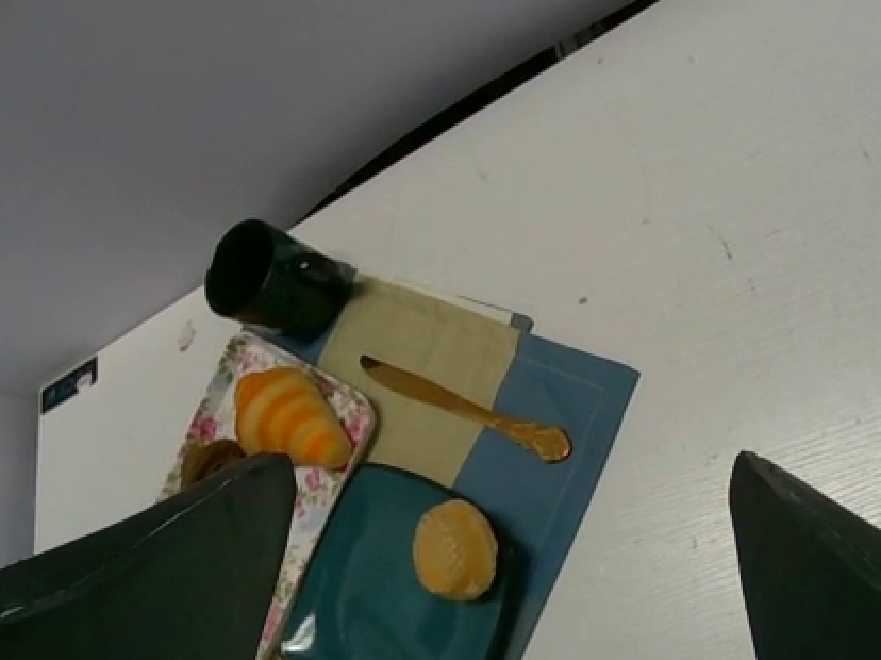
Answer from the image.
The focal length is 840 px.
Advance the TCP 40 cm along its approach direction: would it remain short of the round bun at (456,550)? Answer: No.
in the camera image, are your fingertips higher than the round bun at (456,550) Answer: Yes.
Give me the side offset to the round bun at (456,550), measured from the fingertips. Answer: Left by 5.4 cm.
